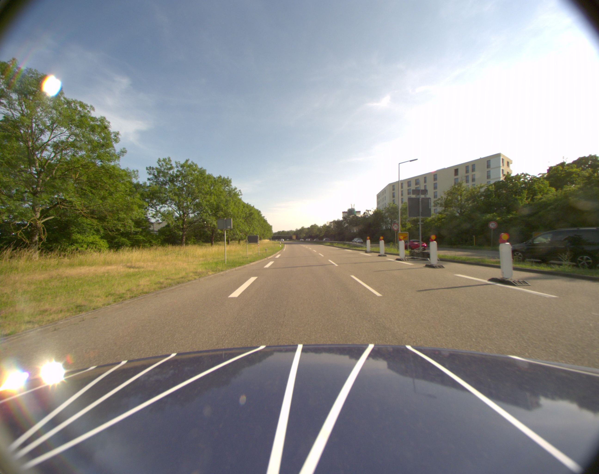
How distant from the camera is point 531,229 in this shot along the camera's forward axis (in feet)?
71.7

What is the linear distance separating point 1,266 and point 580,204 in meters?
36.6

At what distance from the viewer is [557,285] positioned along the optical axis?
6.52 meters

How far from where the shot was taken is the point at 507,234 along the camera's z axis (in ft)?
74.6

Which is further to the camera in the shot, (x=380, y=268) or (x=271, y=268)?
(x=271, y=268)

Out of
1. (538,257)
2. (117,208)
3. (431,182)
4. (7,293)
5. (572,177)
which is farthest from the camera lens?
(431,182)

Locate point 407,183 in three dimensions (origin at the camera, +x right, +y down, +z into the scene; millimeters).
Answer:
(39778, -20743, 78461)

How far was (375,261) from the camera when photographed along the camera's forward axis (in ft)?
44.0

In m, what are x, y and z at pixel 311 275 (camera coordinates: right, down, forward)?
(0.48, 1.60, 9.38)

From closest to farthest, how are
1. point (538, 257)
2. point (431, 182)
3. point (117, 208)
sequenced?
point (538, 257)
point (117, 208)
point (431, 182)

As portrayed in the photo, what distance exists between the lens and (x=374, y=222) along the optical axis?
52.9 m

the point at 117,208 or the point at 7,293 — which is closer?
the point at 7,293

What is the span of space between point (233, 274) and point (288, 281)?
3.40 meters

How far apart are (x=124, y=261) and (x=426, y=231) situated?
38829 mm

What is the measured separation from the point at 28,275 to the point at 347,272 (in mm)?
12457

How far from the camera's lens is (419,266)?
10.9 meters

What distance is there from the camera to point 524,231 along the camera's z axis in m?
21.3

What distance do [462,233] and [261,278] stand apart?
29.0m

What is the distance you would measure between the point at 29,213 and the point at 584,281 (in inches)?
899

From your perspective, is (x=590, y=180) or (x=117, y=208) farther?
(x=590, y=180)

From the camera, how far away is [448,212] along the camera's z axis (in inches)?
1303

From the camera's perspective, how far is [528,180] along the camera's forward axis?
96.0ft

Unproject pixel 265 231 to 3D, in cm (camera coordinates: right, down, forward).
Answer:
(-1316, -303, 7943)
